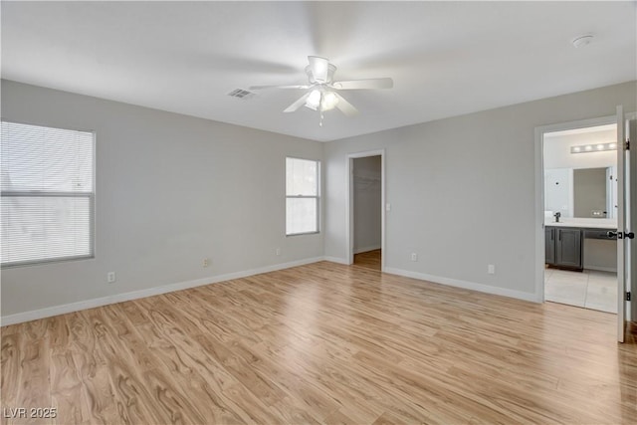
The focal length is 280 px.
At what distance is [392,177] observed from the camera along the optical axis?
494cm

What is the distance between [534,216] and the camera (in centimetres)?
353

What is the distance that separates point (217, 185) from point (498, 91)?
13.3 ft

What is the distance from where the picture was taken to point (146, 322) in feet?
9.73

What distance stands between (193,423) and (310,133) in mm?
4626

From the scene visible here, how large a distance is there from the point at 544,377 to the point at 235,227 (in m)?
4.19

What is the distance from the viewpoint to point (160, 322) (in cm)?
297

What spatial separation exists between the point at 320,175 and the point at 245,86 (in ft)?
10.4

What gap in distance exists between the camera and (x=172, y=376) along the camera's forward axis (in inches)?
81.0

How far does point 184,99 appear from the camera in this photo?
3.46m

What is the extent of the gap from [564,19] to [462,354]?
2.63 meters

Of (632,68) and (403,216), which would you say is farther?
(403,216)

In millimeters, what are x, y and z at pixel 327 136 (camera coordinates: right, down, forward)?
(190, -1523, 5551)

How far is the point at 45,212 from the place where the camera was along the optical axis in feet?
10.2

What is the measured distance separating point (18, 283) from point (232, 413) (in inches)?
118

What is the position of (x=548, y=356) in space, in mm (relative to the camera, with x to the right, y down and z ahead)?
(1915, 1200, 2291)

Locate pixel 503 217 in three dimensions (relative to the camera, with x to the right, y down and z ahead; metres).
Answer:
(2.54, 0.07, 3.79)

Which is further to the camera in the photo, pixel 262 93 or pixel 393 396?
pixel 262 93

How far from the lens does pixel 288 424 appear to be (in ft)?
5.29

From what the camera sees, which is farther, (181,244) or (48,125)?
(181,244)

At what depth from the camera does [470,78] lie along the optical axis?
2852 mm

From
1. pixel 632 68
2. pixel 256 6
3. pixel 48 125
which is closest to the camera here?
pixel 256 6

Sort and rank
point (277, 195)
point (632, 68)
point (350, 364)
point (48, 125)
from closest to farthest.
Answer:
point (350, 364)
point (632, 68)
point (48, 125)
point (277, 195)
